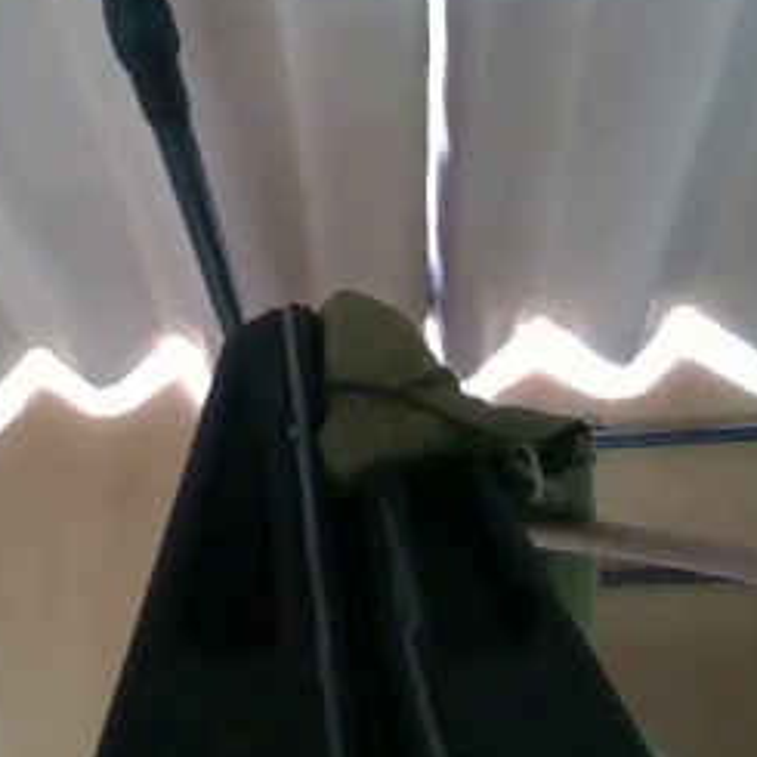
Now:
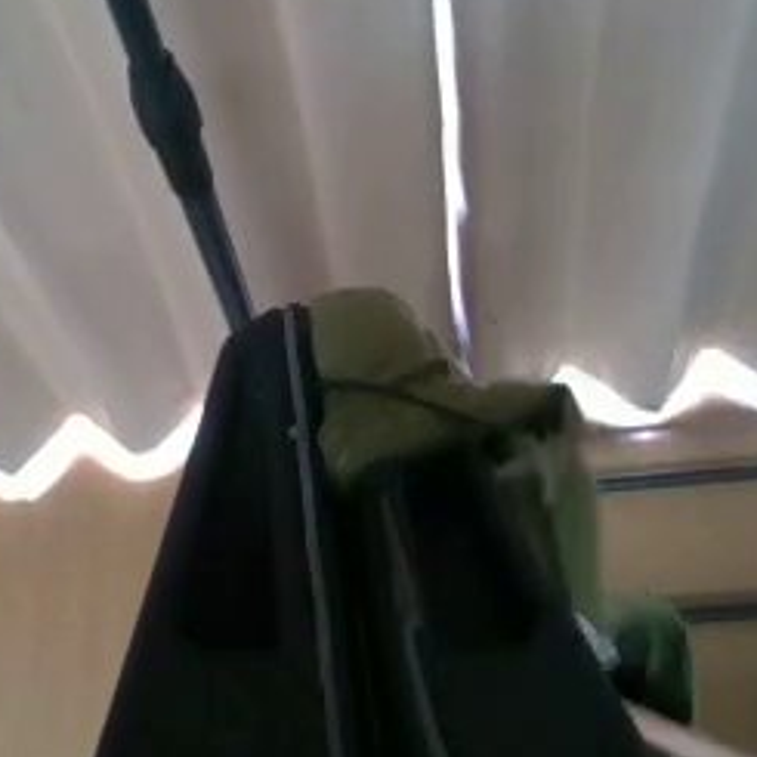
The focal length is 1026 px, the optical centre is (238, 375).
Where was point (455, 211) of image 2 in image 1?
[437, 152]
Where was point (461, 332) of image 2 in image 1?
[436, 279]
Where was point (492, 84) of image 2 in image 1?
[483, 23]
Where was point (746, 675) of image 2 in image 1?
[702, 637]
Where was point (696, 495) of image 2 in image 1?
[663, 457]
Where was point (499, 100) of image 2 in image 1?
[489, 40]
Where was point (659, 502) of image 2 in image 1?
[626, 462]
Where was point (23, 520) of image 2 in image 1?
out of view
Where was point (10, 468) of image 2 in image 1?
out of view
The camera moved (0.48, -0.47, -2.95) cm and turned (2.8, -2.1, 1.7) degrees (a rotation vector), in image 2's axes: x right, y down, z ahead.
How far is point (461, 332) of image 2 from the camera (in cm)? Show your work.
Match in image 1: (436, 279)
Lens distortion: small
Without the rotation = (436, 279) rotated by (-2.8, 2.1, -1.7) degrees = (472, 322)
Parallax in x = 472 - 461 = 11 px
Pixels from centre = 472 - 238 = 234 px
Depth = (focal length * move right - pixels from centre * move ahead) / parallax = (1026 * 0.48 - 234 * (-2.95)) / 11 = (492.48 - (-690.3)) / 11 = 1182.78 / 11 = 107.5 cm
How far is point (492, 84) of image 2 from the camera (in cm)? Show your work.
Match in image 1: (483, 23)
Lens distortion: small
Without the rotation = (483, 23) rotated by (-2.8, 2.1, -1.7) degrees = (509, 68)
Parallax in x = 509 - 492 = 17 px
Pixels from centre = 509 - 238 = 271 px
Depth = (focal length * move right - pixels from centre * move ahead) / parallax = (1026 * 0.48 - 271 * (-2.95)) / 17 = (492.48 - (-799.45)) / 17 = 1291.93 / 17 = 76.0 cm
